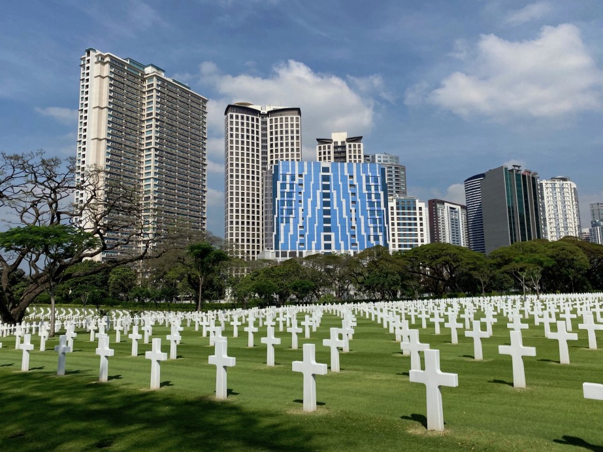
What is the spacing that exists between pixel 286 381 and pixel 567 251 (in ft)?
191

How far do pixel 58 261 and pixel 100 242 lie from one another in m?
5.43

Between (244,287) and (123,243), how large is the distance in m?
26.6

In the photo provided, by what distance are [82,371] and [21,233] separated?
46.2ft

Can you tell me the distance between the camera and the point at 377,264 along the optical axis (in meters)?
64.0

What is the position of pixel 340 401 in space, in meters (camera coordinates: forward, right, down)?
(7.08, 0.62, 2.80)

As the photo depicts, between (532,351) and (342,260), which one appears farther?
(342,260)

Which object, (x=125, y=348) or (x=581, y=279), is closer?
(x=125, y=348)

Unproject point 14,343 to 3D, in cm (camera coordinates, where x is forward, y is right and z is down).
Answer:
(1963, -1278, 523)

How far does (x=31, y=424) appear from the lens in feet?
20.4

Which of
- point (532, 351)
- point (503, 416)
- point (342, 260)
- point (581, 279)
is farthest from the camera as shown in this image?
point (342, 260)

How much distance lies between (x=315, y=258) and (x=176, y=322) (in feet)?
184

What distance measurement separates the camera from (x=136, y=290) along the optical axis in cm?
5527

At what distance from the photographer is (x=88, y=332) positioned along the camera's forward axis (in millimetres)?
25830

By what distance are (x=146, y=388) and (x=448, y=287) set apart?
6648 centimetres

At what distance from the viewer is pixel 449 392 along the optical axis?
7.41m

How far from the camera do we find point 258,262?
7985cm

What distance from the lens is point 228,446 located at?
505 cm

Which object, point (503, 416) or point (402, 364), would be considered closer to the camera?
point (503, 416)

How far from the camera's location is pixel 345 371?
980 cm

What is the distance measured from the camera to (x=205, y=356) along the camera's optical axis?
13.2 m

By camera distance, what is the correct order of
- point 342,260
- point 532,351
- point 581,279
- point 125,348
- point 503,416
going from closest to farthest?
point 503,416 < point 532,351 < point 125,348 < point 581,279 < point 342,260

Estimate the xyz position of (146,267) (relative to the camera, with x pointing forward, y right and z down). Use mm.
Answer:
(67879, -23921, 6402)
